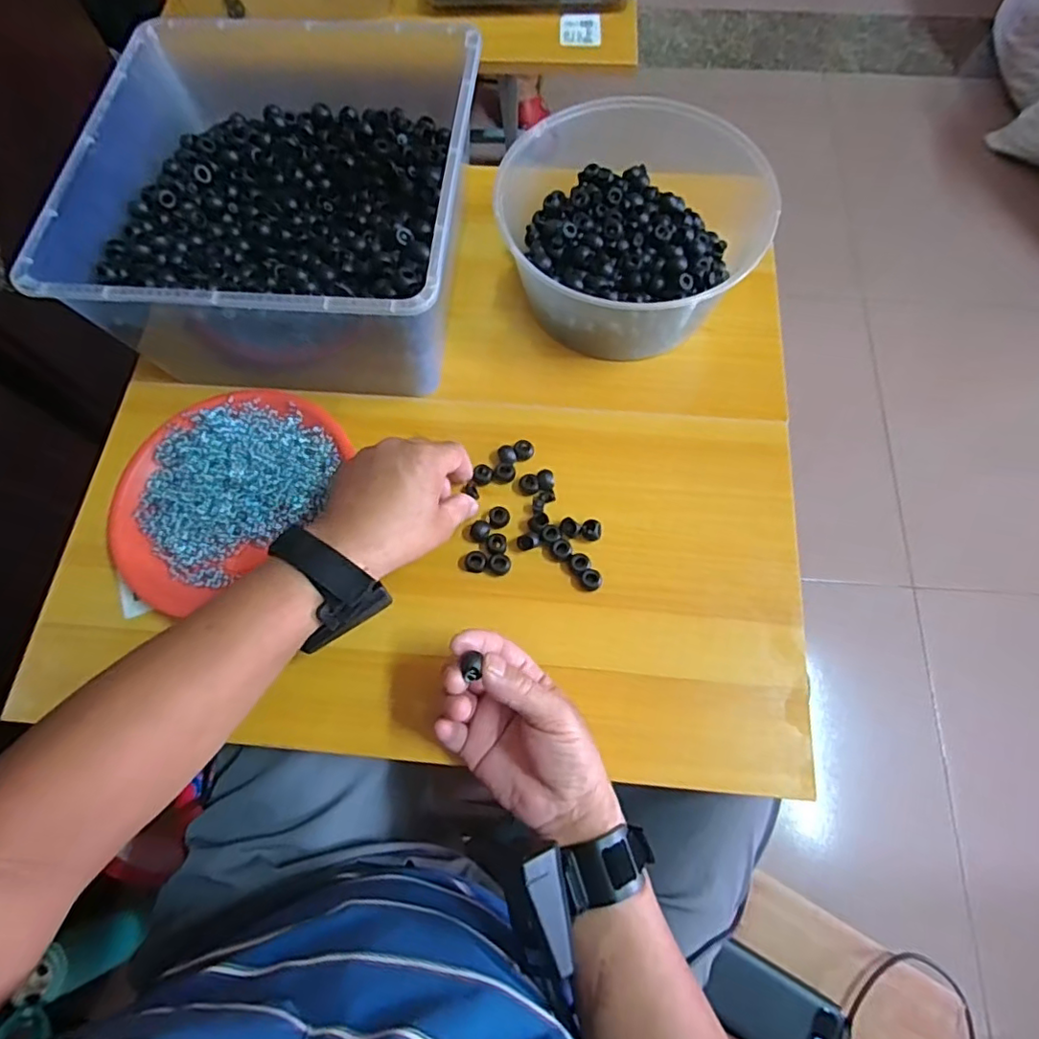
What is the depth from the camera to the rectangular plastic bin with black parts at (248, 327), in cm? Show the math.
Edges: (23, 242), (458, 242)
Real size parallel to the image plane ≈ 38.5 cm
Size in the image = 458 − 23 = 435 px
Focal length ≈ 570 px
Distance from the camera = focal length × real size ÷ size in the image = 570 × 38.5 ÷ 435 = 50.4 cm
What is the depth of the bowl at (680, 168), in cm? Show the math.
Edges: (493, 212), (781, 212)
Real size parallel to the image plane ≈ 26.0 cm
Size in the image = 781 − 493 = 288 px
Distance from the camera = focal length × real size ÷ size in the image = 570 × 26.0 ÷ 288 = 51.5 cm
